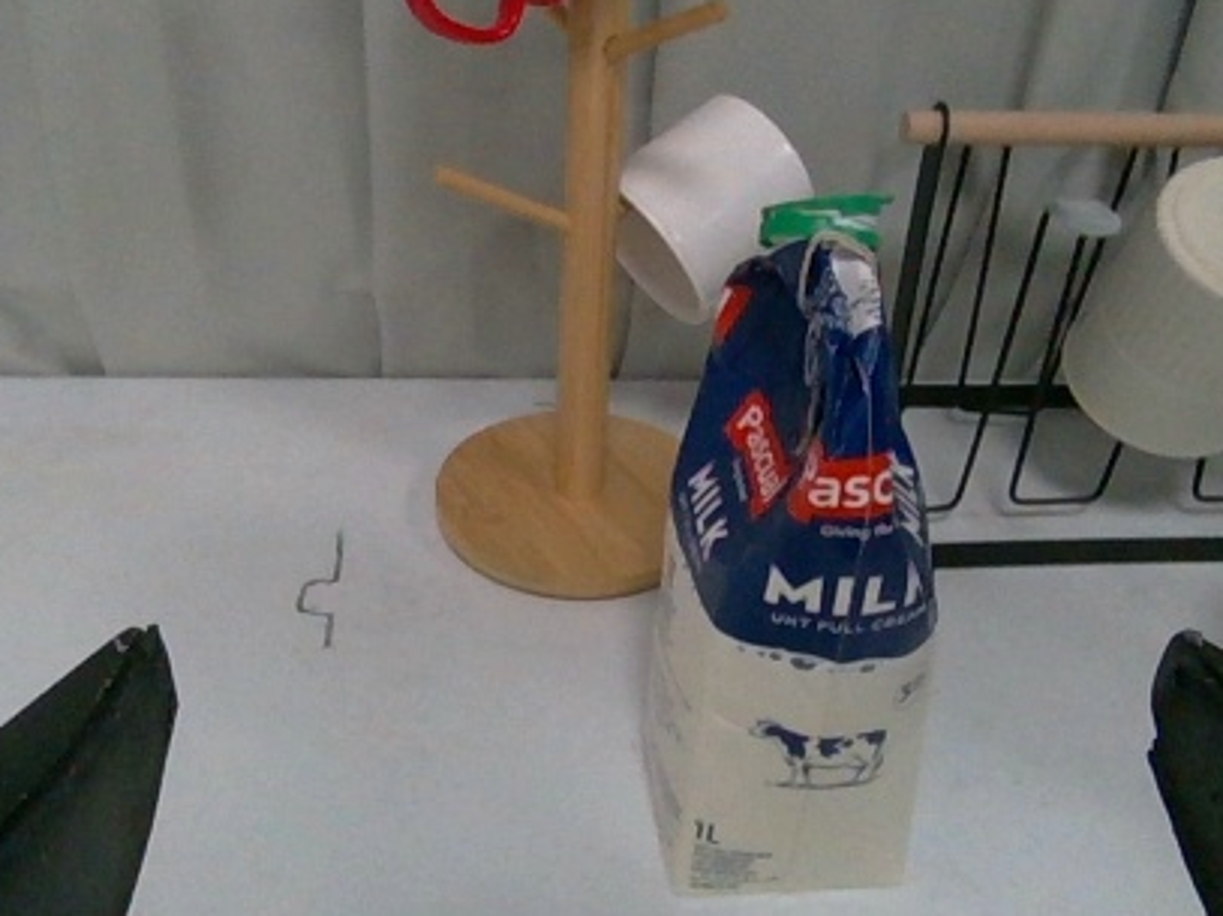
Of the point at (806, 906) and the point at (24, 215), the point at (24, 215) is higher.
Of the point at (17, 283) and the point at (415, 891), the point at (17, 283) is higher.
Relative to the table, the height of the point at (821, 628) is 12.2cm.
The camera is 32.8cm above the table.
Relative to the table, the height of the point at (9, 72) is 17.4cm.
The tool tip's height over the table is 25.7cm.
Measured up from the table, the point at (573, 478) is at 2.5cm.
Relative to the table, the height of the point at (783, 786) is 5.7cm.
